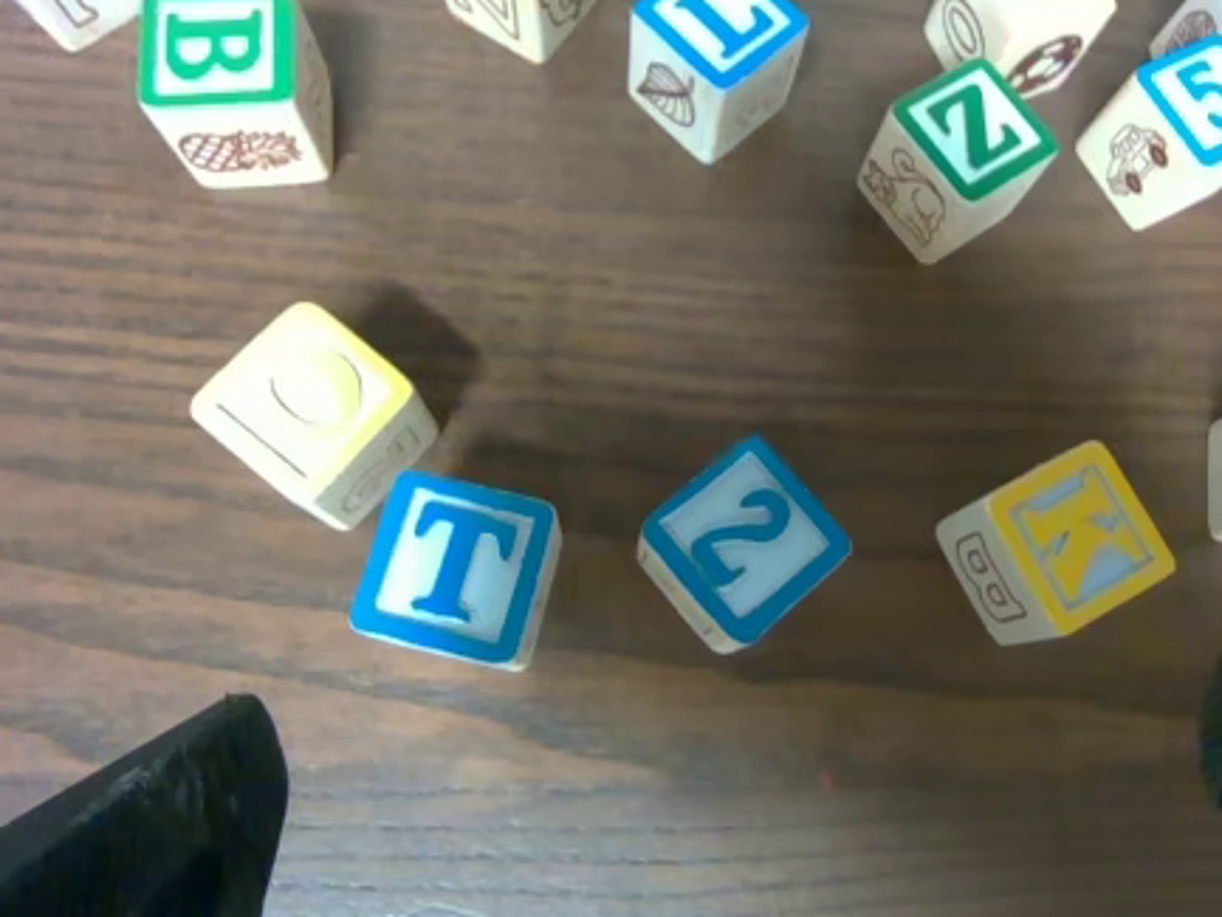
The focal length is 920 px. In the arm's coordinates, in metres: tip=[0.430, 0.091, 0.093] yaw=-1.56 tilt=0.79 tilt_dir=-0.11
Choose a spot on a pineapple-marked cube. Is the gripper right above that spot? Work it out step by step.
Pineapple-marked cube: at (235, 91)
Where the gripper would land: (665, 765)
Error right in the picture ≈ -0.094 m
Error up in the picture ≈ 0.126 m
Picture right, in the arm's axes = (cos(yaw), sin(yaw)) = (cos(-1.56), sin(-1.56)) = (0.011, -1.000)
Picture up, in the arm's axes = (-sin(yaw), cos(yaw)) = (1.000, 0.011)
Move = error right × picture right + error up × picture up = -0.094 × (0.011, -1.000) + 0.126 × (1.000, 0.011) = (0.125, 0.095) m
New position = tip + move = (0.430, 0.091) + (0.125, 0.095) = (0.555, 0.186) m
Length of the move = √(0.125² + 0.095²) = 0.157 m
Lined up (within 0.02 m)? 0.157 ≥ 0.02, so no
